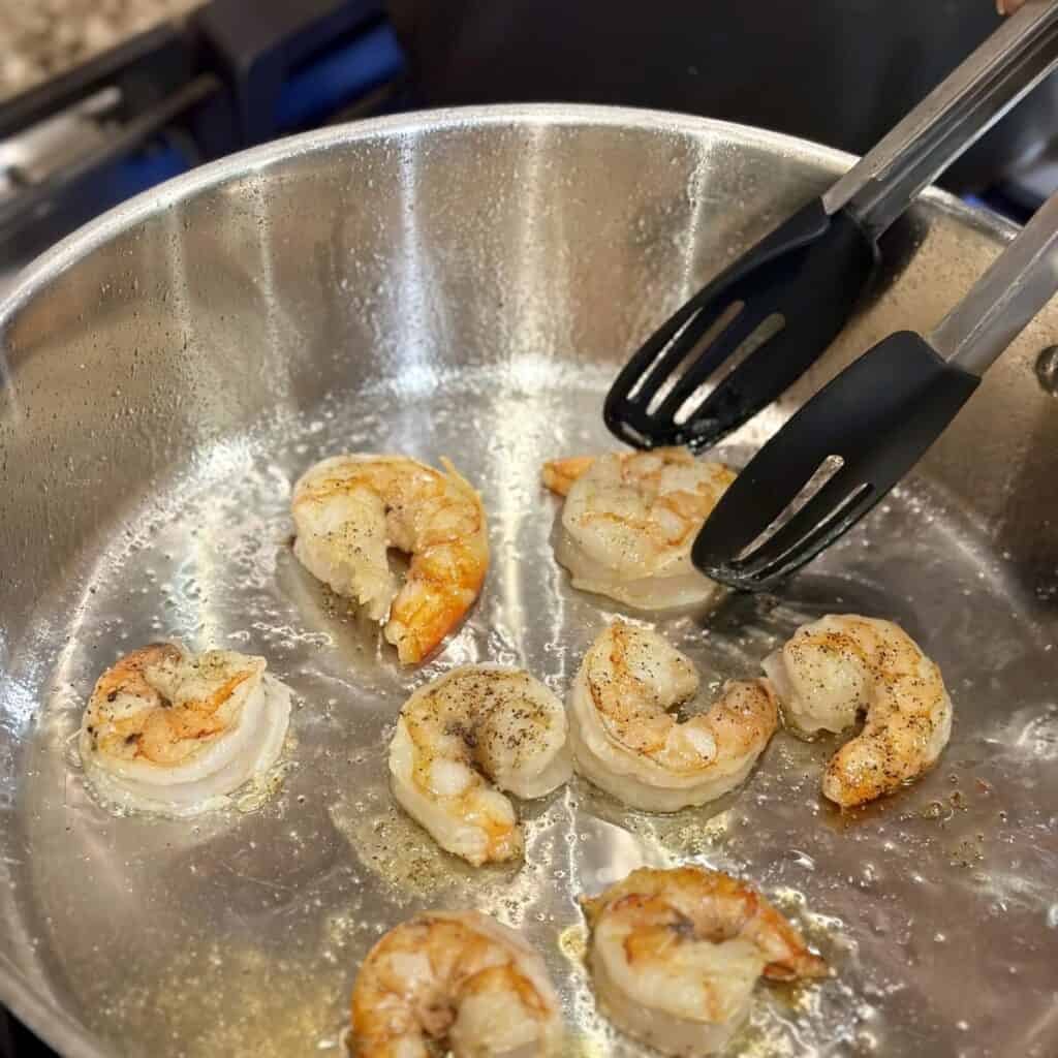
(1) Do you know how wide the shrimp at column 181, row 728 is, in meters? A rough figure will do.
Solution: 0.05 m
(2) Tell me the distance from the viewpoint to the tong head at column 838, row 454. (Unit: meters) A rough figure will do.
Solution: 0.50 m
